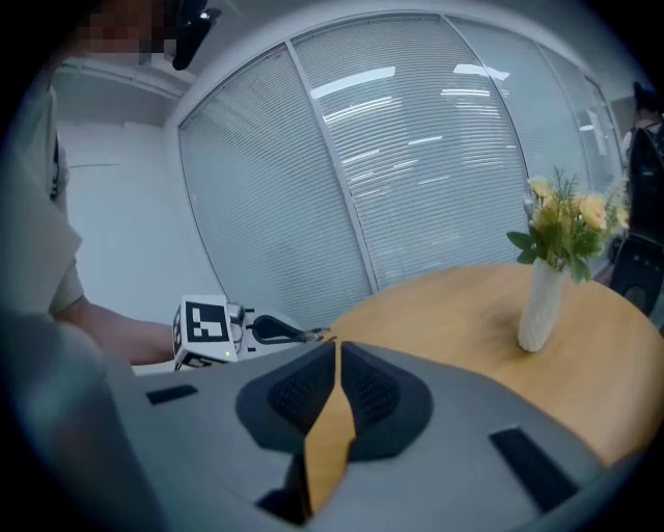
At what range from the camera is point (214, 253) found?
3.240ft

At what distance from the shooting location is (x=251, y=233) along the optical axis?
0.88 m

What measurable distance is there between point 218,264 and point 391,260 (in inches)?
46.84

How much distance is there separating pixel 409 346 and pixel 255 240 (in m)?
0.94

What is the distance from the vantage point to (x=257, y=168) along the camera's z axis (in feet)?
2.48

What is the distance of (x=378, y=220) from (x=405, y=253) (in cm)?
21.9

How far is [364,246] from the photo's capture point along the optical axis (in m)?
0.80

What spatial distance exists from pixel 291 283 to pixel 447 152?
44.13 inches

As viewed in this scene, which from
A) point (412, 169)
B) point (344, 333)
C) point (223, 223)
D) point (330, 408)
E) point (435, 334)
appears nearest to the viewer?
point (330, 408)

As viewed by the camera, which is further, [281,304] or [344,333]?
[281,304]

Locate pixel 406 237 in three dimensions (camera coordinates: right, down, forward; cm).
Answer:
(36.1, -13.3, 74.9)

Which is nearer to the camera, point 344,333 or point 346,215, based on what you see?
point 344,333

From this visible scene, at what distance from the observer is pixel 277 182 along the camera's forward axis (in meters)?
0.77

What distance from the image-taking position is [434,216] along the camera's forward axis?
687 mm

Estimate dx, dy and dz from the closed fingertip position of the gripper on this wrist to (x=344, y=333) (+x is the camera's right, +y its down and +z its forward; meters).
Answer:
(0.039, 0.169, 0.369)

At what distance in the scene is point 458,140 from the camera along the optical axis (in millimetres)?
534

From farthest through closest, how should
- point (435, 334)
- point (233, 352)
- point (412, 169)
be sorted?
point (412, 169) → point (435, 334) → point (233, 352)

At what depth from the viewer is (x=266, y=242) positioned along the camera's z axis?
0.89m

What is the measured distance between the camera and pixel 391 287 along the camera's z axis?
0.67m

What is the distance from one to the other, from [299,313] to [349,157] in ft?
3.15

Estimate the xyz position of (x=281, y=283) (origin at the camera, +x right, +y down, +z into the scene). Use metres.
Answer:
(-0.337, 0.123, 0.956)

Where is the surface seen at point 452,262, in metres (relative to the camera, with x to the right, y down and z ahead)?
(0.639, -0.007, 0.734)

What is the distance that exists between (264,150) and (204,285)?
1.07 m

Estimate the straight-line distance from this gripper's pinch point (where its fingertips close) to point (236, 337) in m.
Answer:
0.16

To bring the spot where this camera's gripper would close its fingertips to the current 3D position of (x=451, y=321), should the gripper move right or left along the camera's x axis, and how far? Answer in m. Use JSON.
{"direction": "right", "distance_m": 0.327}

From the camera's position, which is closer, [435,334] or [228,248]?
[435,334]

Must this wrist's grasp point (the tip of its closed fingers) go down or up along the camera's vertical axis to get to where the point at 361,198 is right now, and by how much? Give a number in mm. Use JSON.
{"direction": "up", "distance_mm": 370}
